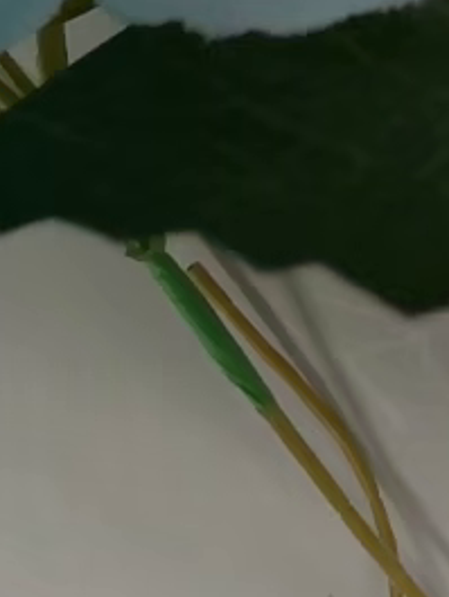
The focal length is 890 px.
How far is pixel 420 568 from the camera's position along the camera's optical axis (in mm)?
187

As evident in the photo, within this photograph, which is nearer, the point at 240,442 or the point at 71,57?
the point at 71,57

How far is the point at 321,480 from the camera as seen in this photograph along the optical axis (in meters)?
0.175

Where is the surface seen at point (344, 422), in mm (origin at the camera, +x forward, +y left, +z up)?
(169, -23, -23)

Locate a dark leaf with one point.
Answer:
[443,145]

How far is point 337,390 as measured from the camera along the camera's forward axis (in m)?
0.165

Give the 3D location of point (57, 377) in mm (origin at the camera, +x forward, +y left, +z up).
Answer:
(191, 35, -16)

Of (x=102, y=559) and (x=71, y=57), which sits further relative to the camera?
(x=102, y=559)

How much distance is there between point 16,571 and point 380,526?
0.366 feet

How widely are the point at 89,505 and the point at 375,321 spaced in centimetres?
9.7

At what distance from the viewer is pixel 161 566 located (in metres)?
0.221

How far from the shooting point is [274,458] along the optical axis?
0.182 metres

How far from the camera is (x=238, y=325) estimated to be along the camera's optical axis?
0.536 feet

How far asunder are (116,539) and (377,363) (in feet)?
0.310

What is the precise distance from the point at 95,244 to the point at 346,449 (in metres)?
0.061

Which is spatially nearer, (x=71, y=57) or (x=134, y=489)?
(x=71, y=57)

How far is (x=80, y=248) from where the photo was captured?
16.6 centimetres

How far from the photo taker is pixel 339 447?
0.173 m
